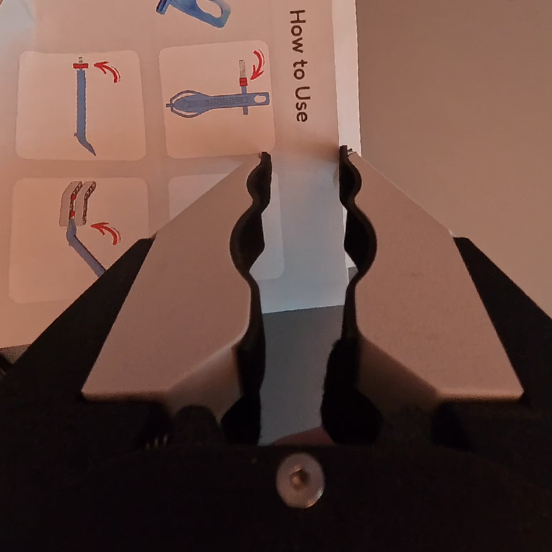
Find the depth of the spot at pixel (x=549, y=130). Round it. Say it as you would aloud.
Fourteen centimetres
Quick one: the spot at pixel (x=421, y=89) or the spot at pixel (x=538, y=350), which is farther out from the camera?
The spot at pixel (x=421, y=89)
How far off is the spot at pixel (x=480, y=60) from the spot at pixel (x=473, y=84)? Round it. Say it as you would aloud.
One centimetre
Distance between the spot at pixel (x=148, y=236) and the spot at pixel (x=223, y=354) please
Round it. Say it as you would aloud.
Eleven centimetres
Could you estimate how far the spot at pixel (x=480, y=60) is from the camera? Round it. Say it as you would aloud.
Fourteen centimetres
